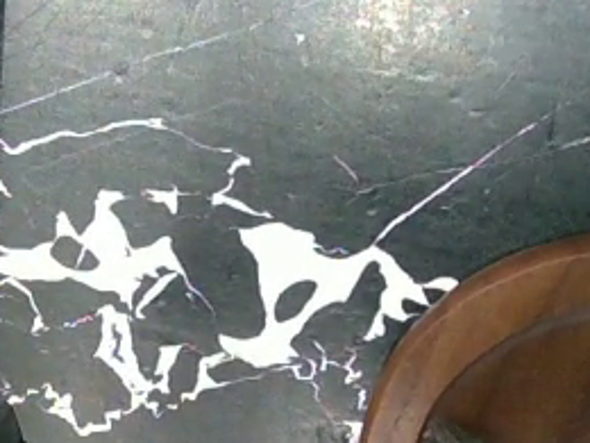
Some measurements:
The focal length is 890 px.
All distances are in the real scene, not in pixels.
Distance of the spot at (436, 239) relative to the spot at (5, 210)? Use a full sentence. The distance from the spot at (5, 210) to the spot at (436, 239) is 8.0 cm.
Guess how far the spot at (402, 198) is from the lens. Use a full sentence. The z-distance from the camera to the spot at (402, 198) is 14.8 cm.
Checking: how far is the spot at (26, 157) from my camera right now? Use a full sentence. In this image, the depth of the spot at (26, 157) is roughly 16.3 cm.
